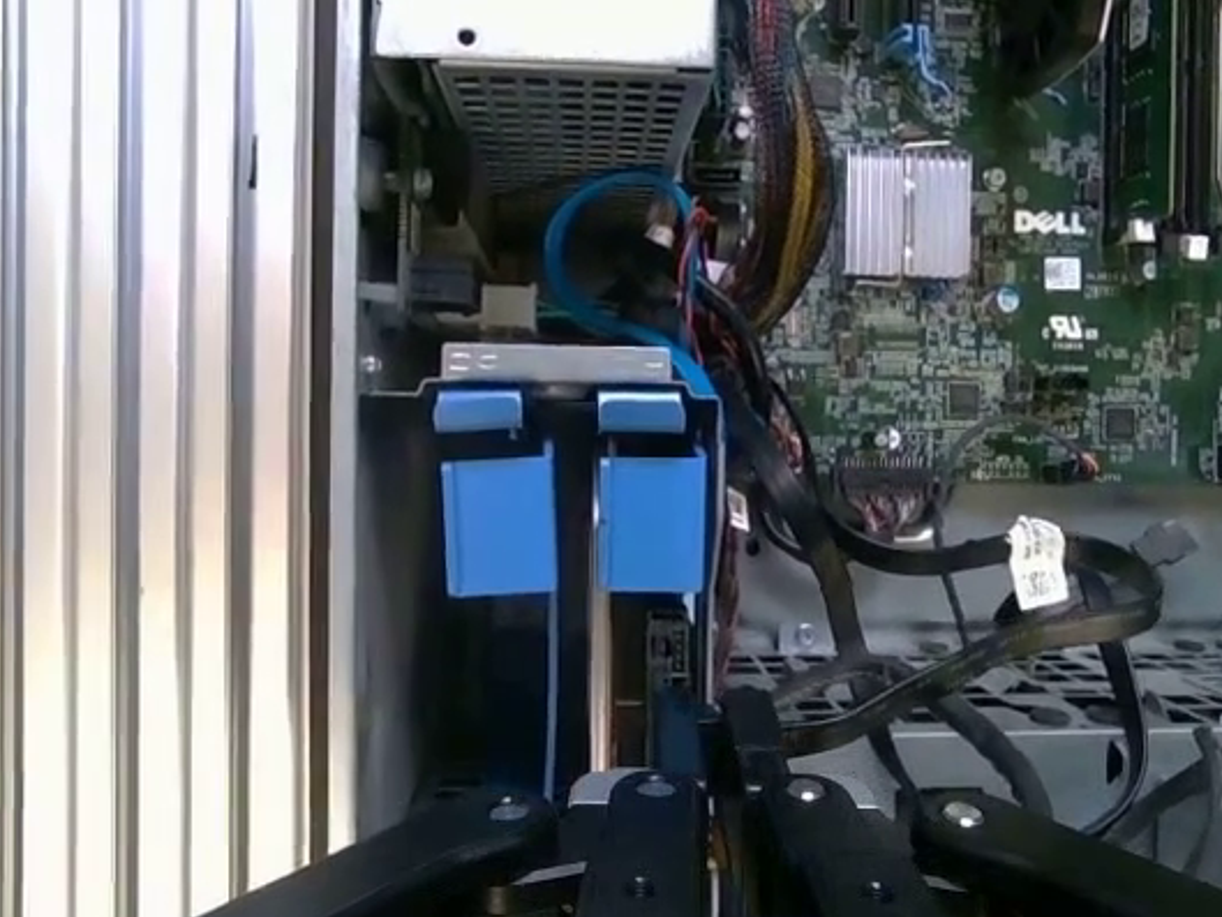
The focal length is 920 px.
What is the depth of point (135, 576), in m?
0.322
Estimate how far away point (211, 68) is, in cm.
32.0
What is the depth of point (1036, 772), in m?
0.239
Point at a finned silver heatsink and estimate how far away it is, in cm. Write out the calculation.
Position in the image: (908, 197)
Endpoints: (906, 148), (906, 278)
Size in pixels = 278 - 148 = 130 px
Real size ≈ 4.4 cm
Distance = focal length * real size / size in pixels = 920 * 4.4 / 130 = 31.1 cm
